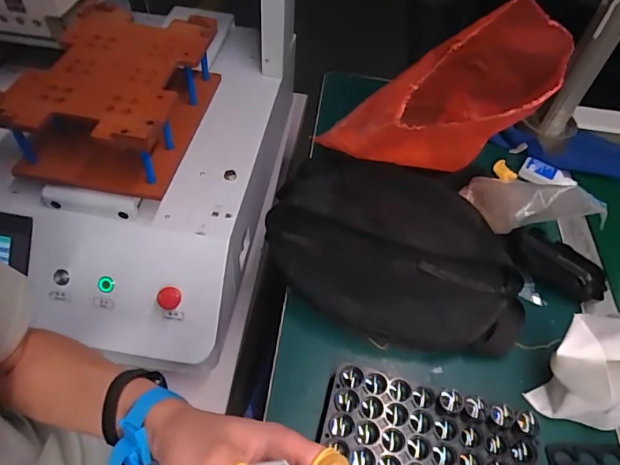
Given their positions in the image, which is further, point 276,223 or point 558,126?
point 558,126

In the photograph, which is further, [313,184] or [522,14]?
[313,184]

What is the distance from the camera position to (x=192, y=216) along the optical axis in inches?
23.92

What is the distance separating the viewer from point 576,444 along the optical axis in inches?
17.61

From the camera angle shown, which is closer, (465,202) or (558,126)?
(465,202)

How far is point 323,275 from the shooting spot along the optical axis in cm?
53.5

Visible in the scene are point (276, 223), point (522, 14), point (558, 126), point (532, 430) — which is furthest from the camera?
point (558, 126)

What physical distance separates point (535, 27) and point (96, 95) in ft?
1.588

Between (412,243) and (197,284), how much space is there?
10.80 inches

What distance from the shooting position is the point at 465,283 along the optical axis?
0.511m

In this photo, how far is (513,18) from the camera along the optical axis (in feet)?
1.529

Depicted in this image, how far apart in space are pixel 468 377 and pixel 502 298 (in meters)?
0.093

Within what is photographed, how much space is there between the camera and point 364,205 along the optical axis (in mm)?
561

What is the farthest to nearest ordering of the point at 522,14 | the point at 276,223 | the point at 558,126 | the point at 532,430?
the point at 558,126 > the point at 276,223 > the point at 522,14 > the point at 532,430

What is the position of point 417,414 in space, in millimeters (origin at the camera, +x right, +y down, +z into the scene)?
(102, 172, 438)

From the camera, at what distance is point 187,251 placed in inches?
23.27

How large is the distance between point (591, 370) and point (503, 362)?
89 mm

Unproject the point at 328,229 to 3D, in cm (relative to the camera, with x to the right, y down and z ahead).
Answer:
(2.2, -0.3, 55.1)

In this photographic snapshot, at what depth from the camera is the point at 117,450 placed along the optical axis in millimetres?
322

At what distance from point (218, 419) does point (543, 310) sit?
16.18 inches

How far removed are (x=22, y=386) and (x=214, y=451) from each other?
230 millimetres

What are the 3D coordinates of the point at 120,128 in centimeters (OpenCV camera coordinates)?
(-20.2, -11.1, 49.2)

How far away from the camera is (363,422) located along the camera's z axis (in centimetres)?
42.6
